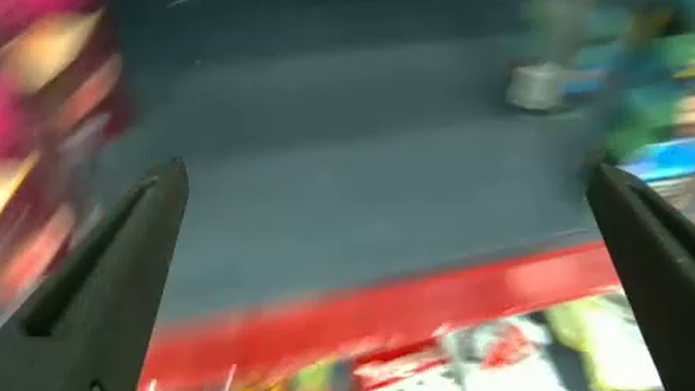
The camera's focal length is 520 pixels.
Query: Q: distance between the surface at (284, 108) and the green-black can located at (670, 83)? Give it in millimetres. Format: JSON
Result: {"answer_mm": 291}
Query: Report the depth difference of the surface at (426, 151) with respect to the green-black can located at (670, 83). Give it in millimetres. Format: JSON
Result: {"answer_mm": 110}
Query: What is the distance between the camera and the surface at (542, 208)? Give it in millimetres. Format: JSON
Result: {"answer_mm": 371}
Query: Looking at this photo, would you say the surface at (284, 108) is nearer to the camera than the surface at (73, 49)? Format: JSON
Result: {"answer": false}
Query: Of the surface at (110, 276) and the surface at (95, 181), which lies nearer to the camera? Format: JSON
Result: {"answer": "surface at (110, 276)"}
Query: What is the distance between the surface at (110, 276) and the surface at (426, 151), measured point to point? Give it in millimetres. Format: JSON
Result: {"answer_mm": 352}
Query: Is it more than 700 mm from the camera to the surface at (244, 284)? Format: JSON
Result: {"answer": false}
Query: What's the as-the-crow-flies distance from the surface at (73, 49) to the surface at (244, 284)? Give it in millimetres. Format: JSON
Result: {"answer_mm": 211}
